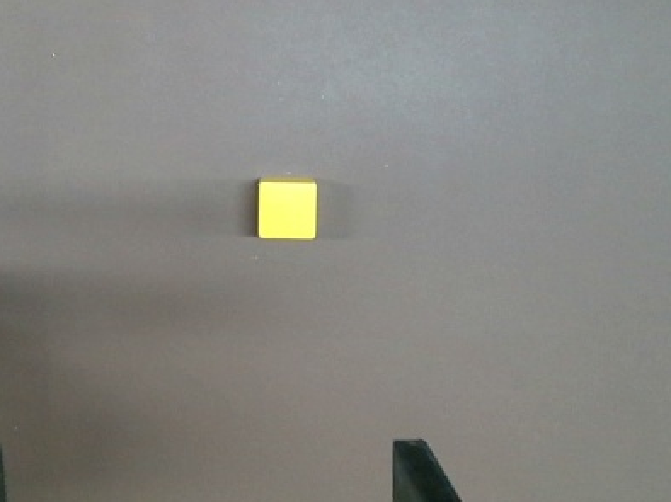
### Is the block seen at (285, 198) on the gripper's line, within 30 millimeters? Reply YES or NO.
NO

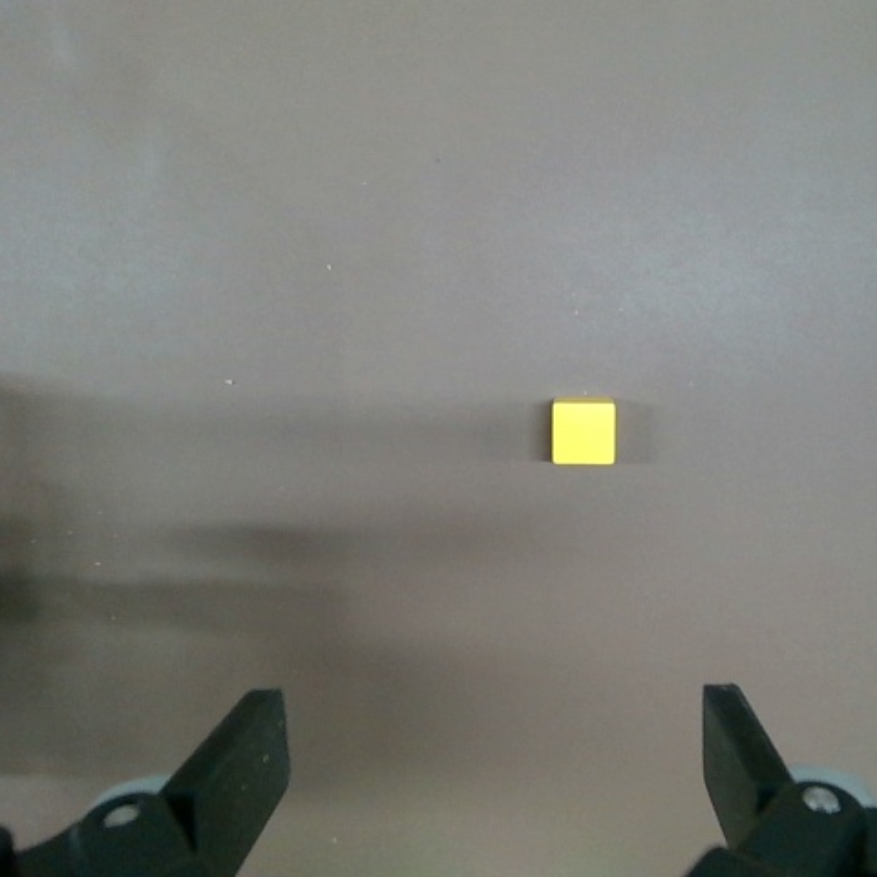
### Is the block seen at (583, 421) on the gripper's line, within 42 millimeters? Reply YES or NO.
NO

